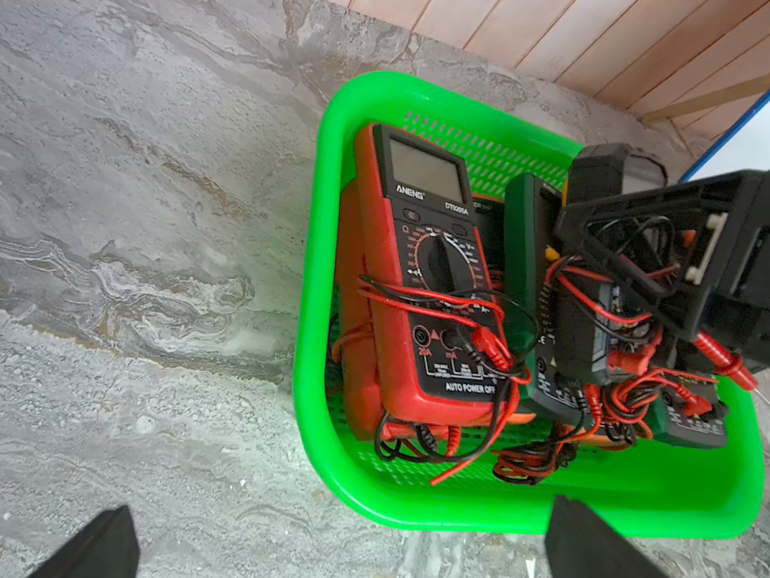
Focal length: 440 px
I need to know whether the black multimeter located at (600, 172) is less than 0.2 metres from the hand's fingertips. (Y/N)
N
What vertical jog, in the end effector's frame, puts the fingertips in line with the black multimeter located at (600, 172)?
0.022 metres up
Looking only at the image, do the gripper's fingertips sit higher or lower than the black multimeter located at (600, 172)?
lower
